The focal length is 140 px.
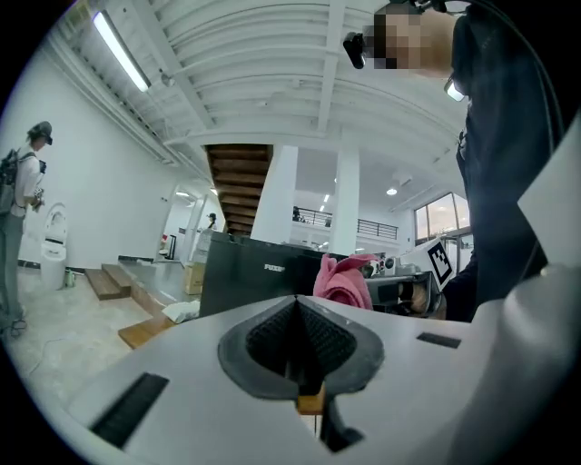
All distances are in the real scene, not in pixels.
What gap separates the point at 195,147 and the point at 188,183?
1731 mm

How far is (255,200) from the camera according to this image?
9.541ft

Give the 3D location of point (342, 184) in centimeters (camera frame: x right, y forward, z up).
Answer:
(52.9, 140.9, 49.7)

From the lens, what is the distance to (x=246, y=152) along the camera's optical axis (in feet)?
6.959

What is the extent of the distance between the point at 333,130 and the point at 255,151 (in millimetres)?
1284

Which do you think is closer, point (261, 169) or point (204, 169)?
point (261, 169)

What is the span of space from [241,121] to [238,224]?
2.438m

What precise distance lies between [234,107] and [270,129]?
65.2 cm

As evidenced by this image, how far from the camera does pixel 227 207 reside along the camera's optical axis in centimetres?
311.5

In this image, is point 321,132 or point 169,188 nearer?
point 321,132

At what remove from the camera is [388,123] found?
4.247ft

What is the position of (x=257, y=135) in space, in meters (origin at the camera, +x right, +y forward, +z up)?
(-0.523, 1.697, 1.350)

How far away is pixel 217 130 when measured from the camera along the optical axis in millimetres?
1665

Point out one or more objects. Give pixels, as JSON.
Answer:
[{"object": "dark box", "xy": [259, 277]}]

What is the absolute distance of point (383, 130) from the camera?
142.6 cm

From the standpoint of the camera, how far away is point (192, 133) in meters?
1.710

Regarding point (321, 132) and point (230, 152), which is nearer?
point (321, 132)

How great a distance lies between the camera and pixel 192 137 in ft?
5.662
